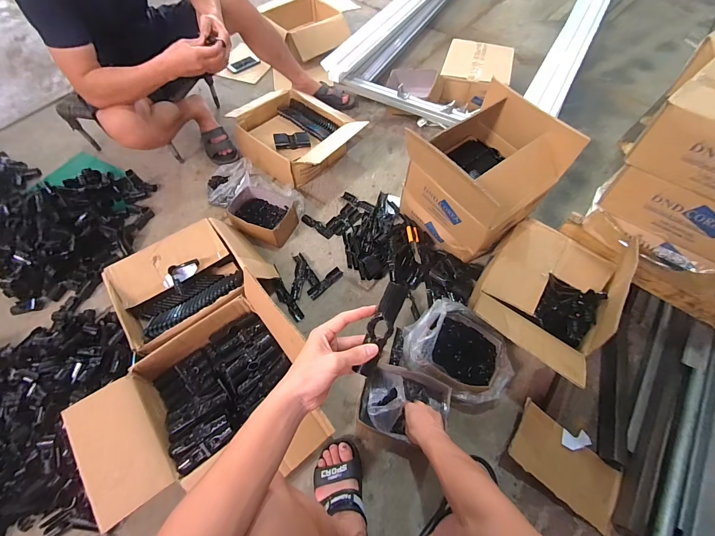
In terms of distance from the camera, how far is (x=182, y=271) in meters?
0.91

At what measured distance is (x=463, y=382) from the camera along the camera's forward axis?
84.0 centimetres

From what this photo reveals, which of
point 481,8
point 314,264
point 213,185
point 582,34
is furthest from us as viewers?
point 481,8

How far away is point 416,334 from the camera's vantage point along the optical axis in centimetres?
85.8

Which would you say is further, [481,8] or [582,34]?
[481,8]

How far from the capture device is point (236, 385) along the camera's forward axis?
0.76m

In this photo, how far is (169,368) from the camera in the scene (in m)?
0.83

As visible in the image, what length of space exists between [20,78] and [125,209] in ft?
3.73

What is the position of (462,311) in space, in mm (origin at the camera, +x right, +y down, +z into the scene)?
(283, 118, 892)

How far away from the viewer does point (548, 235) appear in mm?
966

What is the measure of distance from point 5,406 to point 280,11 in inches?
75.79

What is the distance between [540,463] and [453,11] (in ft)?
7.09

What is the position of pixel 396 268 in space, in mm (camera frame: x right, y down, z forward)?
(119, 0, 1010)

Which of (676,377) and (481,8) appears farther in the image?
(481,8)

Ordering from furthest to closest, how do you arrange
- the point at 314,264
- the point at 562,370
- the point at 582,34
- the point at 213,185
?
the point at 582,34 → the point at 213,185 → the point at 314,264 → the point at 562,370

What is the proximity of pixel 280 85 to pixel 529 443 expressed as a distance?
165.7cm

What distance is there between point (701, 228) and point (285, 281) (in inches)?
39.79

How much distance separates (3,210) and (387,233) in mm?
1308

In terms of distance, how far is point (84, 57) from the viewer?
843mm

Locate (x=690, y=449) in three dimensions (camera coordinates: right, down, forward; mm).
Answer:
(761, 417, 772)

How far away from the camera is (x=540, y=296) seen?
2.845 feet

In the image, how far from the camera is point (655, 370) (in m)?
0.88

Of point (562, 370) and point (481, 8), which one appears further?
point (481, 8)
